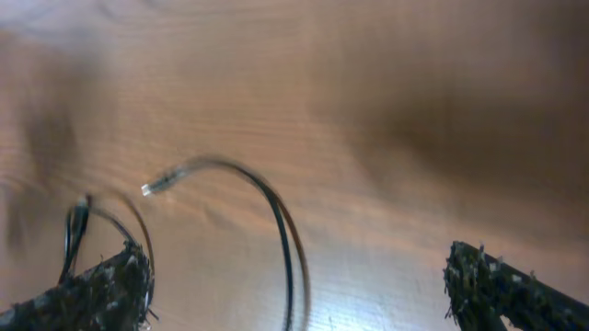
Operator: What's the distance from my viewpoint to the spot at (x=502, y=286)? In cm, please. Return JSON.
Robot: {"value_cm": 7.1}
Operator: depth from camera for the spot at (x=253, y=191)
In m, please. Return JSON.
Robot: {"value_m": 0.238}
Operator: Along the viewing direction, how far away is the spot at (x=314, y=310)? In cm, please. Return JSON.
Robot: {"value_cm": 20.1}
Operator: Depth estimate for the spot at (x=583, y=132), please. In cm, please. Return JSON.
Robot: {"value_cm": 16.0}
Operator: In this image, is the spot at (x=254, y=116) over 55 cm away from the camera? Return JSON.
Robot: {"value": false}
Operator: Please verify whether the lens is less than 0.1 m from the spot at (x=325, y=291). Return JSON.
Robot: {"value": false}
